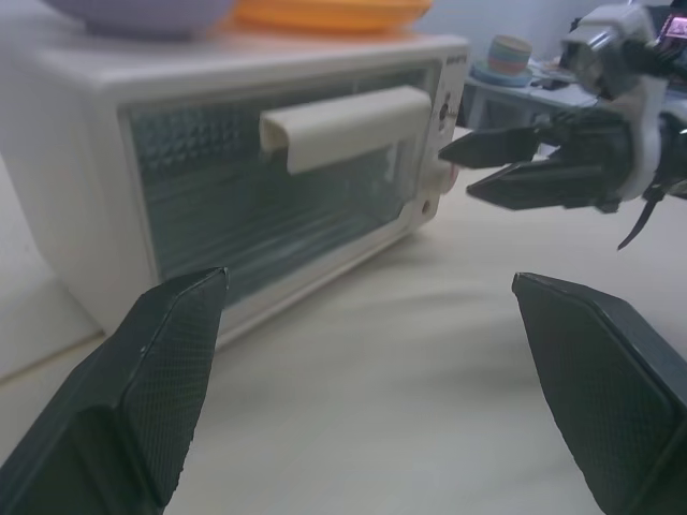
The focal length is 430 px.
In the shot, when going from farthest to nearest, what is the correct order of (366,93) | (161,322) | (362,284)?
(362,284), (366,93), (161,322)

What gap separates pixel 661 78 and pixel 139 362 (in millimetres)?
281

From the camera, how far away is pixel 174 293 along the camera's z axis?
0.250ft

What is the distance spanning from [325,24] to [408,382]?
0.234m

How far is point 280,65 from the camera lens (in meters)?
0.196

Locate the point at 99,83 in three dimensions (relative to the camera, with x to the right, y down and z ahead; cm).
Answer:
(-8.5, -6.2, 14.5)

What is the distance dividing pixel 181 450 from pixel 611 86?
0.916ft

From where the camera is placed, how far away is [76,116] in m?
0.155

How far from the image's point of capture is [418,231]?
42.4cm

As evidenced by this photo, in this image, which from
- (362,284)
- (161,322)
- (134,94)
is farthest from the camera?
(362,284)

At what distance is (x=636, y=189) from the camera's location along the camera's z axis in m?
0.249

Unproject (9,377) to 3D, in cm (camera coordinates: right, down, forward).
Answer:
(-20.3, 7.1, 25.3)

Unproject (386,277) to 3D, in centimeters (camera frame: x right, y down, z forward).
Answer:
(3.7, 1.5, 36.0)

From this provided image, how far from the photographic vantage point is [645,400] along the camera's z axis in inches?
2.38

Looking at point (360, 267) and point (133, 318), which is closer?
point (133, 318)

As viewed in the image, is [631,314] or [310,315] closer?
[631,314]

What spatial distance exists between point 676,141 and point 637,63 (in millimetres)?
58

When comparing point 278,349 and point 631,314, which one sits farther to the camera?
point 278,349

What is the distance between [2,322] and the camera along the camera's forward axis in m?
0.286

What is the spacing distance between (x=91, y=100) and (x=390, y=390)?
0.708 feet

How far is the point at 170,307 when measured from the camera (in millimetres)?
72

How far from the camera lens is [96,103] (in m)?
0.147

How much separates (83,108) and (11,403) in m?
0.189
